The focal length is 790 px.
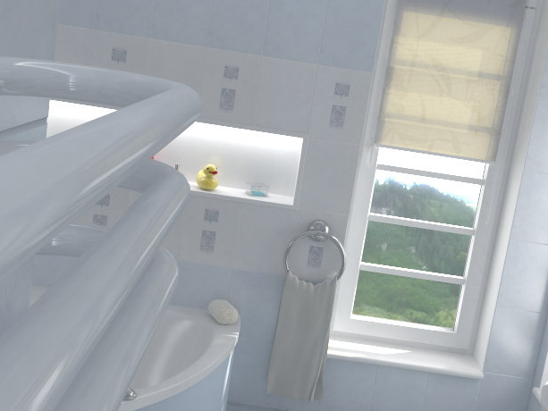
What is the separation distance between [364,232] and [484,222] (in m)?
0.59

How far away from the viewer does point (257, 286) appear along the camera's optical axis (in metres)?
3.76

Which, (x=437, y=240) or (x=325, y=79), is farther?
(x=437, y=240)

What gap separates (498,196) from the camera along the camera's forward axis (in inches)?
151

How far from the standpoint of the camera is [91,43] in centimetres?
355

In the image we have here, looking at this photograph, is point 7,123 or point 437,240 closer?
point 7,123

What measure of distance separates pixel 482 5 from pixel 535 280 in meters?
1.31

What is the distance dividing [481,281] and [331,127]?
1115 mm

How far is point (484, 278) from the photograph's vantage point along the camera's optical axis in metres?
3.94

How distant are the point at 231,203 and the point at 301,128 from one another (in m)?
0.47

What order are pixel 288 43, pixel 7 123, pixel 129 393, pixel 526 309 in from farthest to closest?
pixel 526 309
pixel 288 43
pixel 129 393
pixel 7 123

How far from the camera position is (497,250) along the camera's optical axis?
151 inches

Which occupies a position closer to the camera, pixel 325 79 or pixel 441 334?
pixel 325 79

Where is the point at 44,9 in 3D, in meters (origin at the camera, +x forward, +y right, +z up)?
(0.55, -0.16, 0.14)

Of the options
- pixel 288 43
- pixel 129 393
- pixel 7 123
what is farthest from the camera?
pixel 288 43

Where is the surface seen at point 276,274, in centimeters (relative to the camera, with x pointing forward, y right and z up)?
(375, 1, -32)

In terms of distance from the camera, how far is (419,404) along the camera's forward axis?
3.86 meters

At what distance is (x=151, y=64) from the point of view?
11.7 ft

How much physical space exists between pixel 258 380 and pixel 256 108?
131 cm

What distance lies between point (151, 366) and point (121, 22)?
156 cm

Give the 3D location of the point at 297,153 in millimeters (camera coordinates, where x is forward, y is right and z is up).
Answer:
(3816, 113, 253)

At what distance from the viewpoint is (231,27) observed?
11.5ft

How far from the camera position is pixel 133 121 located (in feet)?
0.73
